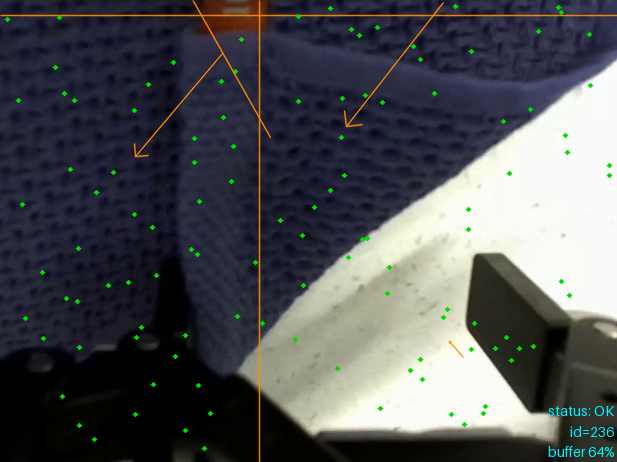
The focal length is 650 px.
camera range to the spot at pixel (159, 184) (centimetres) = 13.3
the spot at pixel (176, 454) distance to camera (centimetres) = 9.9
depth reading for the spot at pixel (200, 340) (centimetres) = 14.8
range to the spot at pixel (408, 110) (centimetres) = 13.3
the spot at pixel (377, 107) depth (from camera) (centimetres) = 13.0
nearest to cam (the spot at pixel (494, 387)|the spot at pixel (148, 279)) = spot at pixel (148, 279)
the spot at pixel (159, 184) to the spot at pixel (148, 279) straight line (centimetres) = 2.7
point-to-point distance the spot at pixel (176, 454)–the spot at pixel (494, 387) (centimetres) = 16.6
